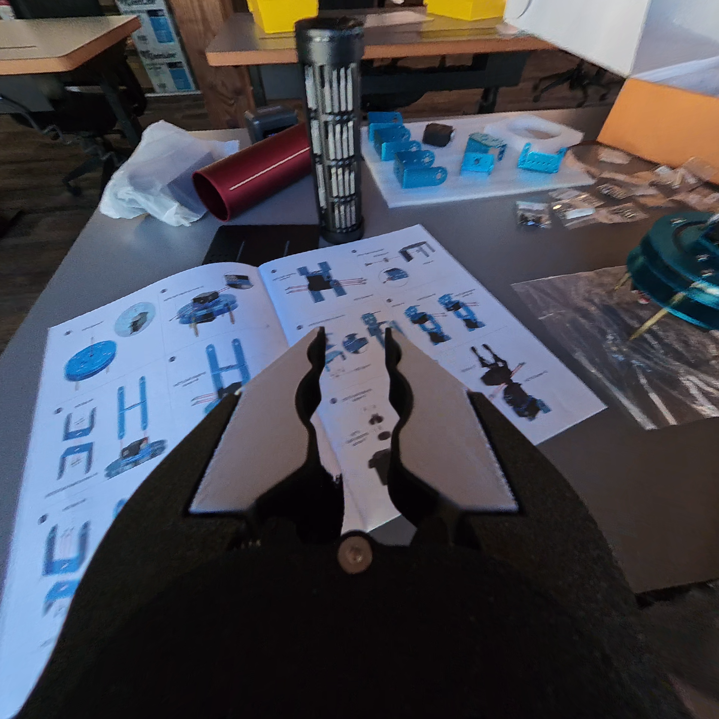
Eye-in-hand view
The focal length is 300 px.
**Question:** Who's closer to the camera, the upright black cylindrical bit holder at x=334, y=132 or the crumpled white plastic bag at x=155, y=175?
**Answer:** upright black cylindrical bit holder

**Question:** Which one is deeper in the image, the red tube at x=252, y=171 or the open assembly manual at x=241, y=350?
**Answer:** red tube

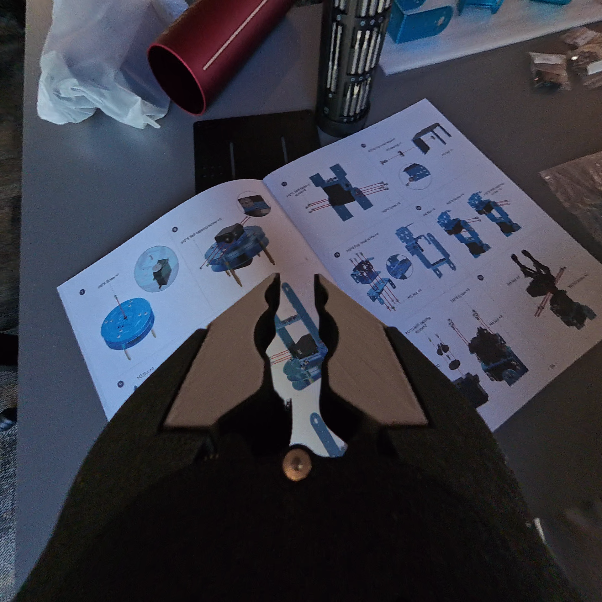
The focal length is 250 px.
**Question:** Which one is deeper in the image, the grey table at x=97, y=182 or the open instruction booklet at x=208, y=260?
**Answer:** grey table

